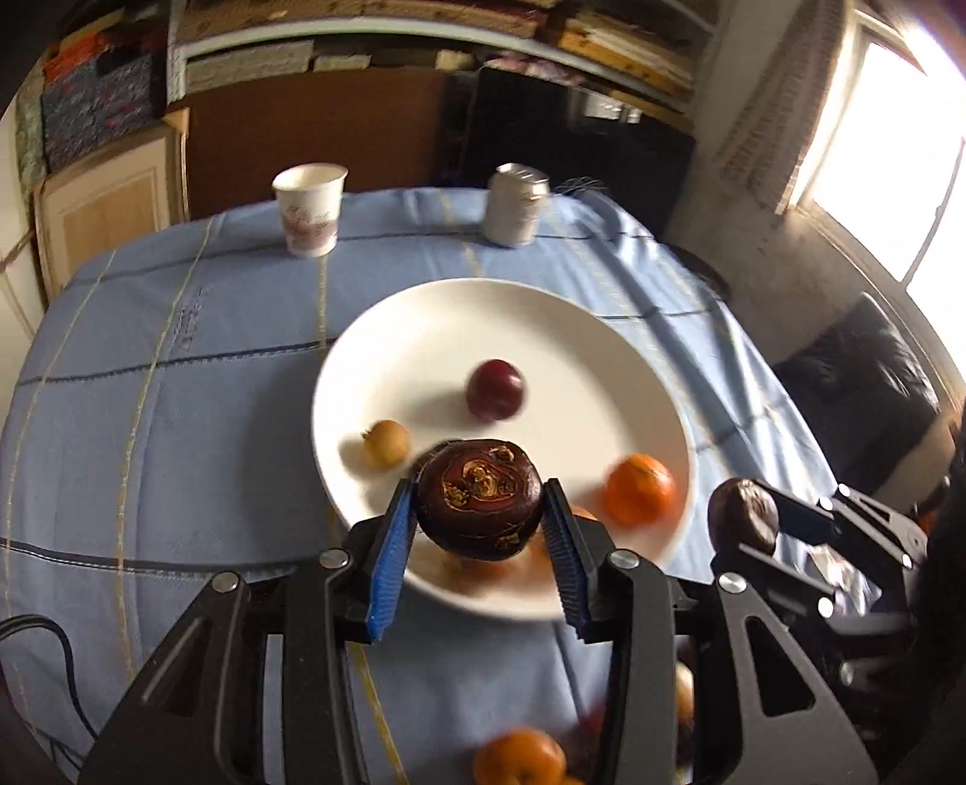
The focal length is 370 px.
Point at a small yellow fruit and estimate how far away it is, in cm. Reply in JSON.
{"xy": [386, 444], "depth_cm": 19.9}
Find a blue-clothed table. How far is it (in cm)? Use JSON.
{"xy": [181, 363], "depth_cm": 23.0}
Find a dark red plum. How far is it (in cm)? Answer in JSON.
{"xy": [494, 390], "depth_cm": 22.8}
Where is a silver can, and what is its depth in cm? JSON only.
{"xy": [515, 206], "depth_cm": 37.1}
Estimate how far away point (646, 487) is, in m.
0.199
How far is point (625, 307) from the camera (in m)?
0.392
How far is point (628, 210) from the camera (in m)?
1.266
